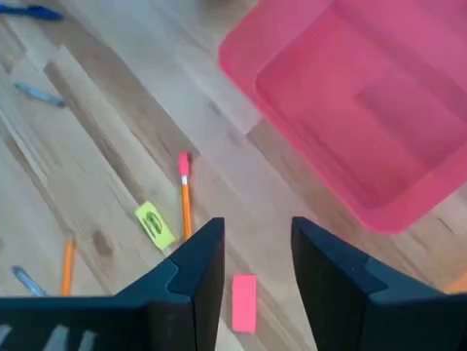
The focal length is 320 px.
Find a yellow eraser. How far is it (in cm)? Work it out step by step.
Position in the image: (154, 223)
Edges: (140, 204), (169, 246)
Size in pixels = sqrt((169 - 140)**2 + (246 - 204)**2) = 51 px
True size ~ 5.4 cm
Depth = focal length * true size / size in pixels = 320 * 5.4 / 51 = 33.9 cm
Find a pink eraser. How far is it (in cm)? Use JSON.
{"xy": [243, 302], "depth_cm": 29.1}
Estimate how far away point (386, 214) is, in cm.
26.2
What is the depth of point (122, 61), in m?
0.357
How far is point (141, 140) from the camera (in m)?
0.342
